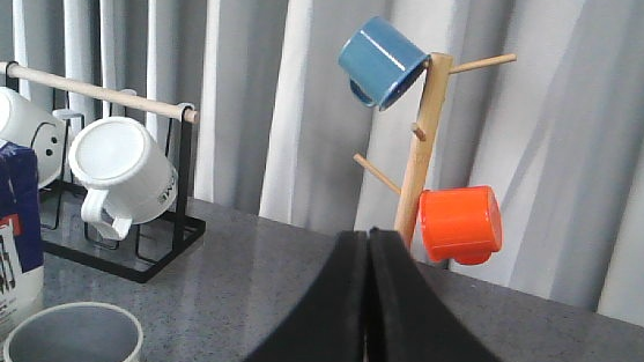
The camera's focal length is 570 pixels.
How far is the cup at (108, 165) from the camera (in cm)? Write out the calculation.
Physical span ≈ 11.5 cm
Edges: (84, 128), (146, 221)
Span in the image = √((146 - 84)² + (221 - 128)²) = 112 px
Distance from the camera = focal length · physical span / span in the image = 570 · 11.5 / 112 = 58.5 cm
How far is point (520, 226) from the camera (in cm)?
67.9
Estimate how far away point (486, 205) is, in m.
0.556
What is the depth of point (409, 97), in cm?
69.1
